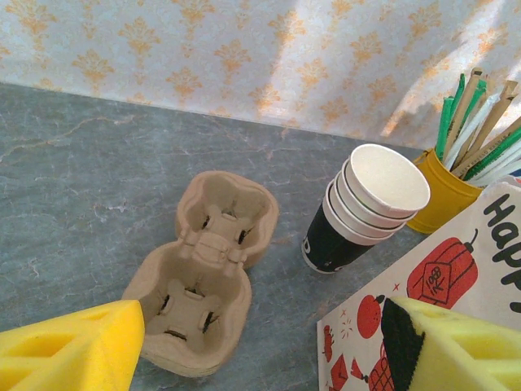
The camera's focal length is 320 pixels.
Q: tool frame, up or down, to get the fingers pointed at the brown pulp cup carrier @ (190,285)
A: down
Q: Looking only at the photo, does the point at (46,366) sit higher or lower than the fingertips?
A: lower
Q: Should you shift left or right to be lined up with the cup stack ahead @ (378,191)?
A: right
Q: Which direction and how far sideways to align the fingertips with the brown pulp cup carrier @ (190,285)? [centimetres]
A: left by 7.0cm
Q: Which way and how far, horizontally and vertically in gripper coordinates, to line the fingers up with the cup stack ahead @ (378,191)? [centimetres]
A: right by 11.1cm, down by 5.4cm
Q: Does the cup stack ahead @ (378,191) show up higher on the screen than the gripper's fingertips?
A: yes
